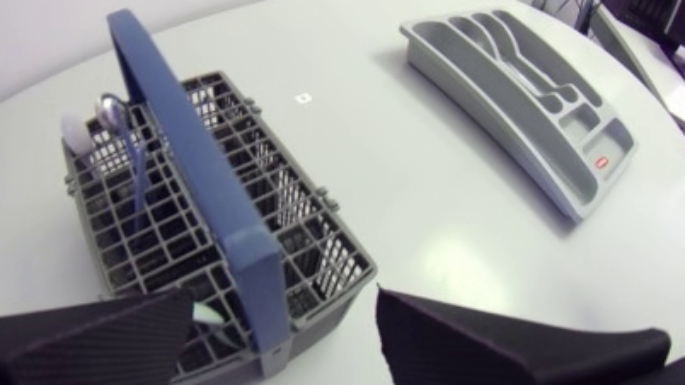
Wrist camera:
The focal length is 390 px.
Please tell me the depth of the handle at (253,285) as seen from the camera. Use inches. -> The handle at (253,285) sits about 5.2 inches away.
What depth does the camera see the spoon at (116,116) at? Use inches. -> It's 9.4 inches away.
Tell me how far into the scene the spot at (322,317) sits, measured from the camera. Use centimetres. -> Its depth is about 20.7 centimetres.
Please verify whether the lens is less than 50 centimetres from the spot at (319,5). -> No.
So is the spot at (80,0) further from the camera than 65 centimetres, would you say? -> No.
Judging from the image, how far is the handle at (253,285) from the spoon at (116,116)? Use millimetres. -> I get 189 millimetres.
